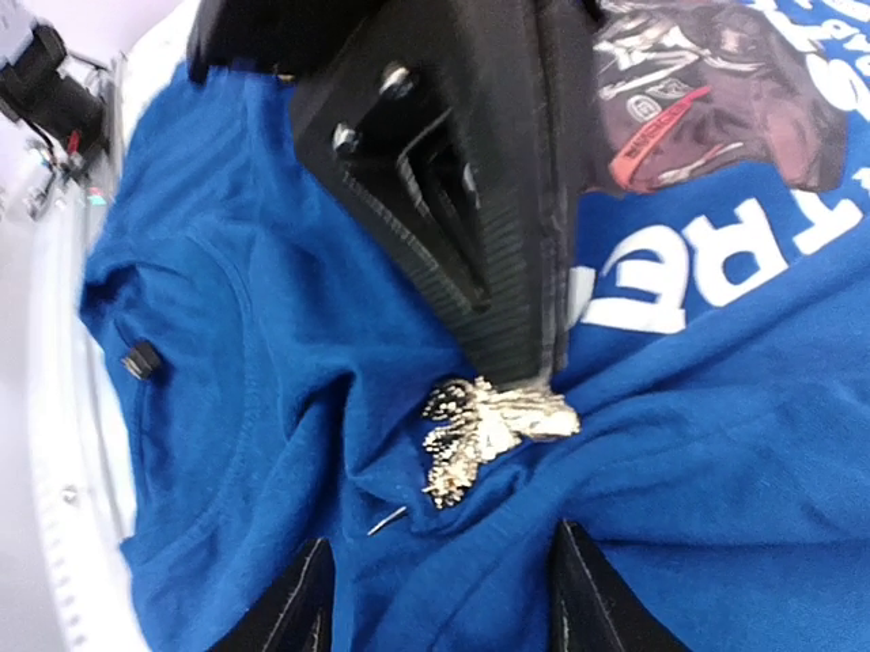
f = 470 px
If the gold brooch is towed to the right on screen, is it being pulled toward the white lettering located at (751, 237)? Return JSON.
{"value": "yes"}

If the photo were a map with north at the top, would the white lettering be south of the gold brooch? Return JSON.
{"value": "no"}

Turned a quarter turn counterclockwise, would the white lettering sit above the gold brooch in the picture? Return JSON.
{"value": "yes"}

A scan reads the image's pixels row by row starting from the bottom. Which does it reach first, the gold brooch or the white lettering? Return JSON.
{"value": "the gold brooch"}

